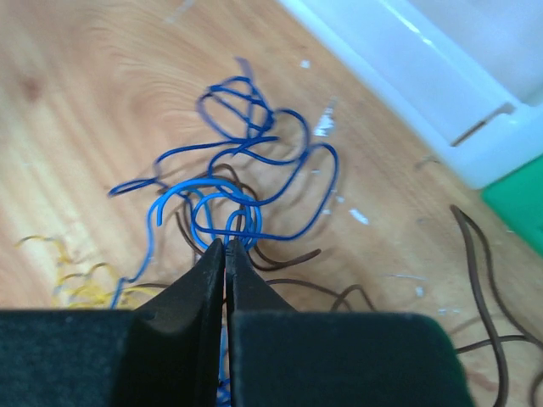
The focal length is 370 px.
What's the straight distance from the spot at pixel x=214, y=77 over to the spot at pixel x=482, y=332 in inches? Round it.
6
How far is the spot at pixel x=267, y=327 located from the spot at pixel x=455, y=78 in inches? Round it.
4
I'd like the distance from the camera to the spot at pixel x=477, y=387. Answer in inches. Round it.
6
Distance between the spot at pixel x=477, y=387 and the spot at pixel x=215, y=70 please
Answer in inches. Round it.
7
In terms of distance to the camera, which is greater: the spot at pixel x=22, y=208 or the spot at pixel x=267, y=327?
spot at pixel x=22, y=208
